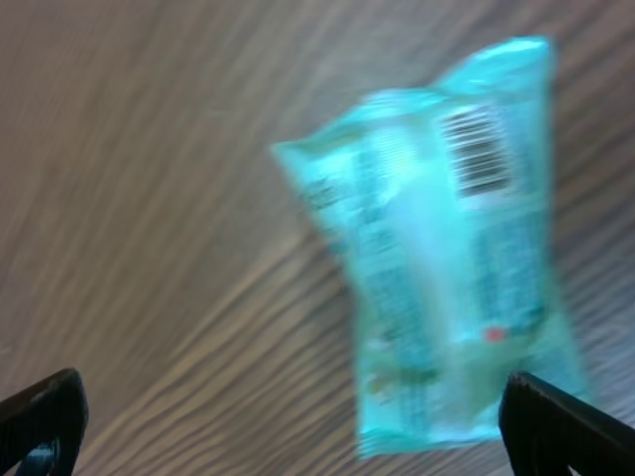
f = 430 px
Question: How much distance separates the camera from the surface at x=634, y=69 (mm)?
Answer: about 134 mm

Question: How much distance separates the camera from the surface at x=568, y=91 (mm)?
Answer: about 140 mm

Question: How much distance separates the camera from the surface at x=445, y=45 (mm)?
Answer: about 148 mm

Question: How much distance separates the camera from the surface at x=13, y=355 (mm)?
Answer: about 262 mm

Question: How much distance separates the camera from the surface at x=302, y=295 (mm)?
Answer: about 186 mm

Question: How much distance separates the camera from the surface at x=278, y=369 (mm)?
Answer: about 198 mm

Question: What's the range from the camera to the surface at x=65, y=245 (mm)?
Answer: about 227 mm

